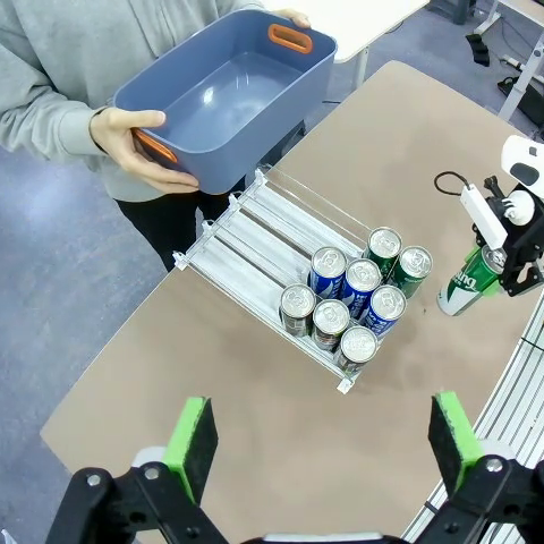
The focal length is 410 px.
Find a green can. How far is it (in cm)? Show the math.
Position in the image: (414, 266)
Opposite edges: (398, 260), (423, 279)
Size in the image = √((423 − 398)² + (279 − 260)²) = 31 px
Actual size ≈ 4.7 cm
Distance = focal length × actual size ÷ size in the image = 410 × 4.7 ÷ 31 = 62.2 cm
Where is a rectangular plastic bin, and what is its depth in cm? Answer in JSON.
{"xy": [243, 82], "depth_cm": 60.1}
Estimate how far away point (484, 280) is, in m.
0.530
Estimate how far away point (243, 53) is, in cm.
61.3
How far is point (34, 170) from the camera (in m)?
1.806
